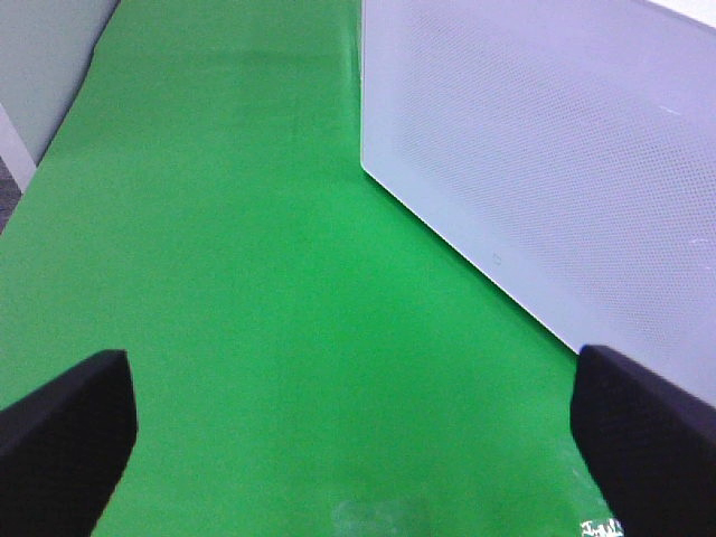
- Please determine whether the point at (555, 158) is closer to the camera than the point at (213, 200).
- Yes
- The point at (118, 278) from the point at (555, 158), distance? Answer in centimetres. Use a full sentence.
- The point at (118, 278) and the point at (555, 158) are 34.7 cm apart.
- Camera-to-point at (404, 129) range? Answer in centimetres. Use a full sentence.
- From the lens, the point at (404, 129) is about 45.3 cm away.
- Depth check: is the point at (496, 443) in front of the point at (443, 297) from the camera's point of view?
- Yes
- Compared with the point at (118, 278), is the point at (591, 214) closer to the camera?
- Yes
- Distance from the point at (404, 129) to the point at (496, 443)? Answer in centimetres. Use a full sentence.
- As the crow flies, the point at (496, 443) to the point at (404, 129) is 24.8 cm.
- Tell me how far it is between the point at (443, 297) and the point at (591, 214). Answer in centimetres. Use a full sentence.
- The vector from the point at (443, 297) to the point at (591, 214) has a length of 13.8 cm.
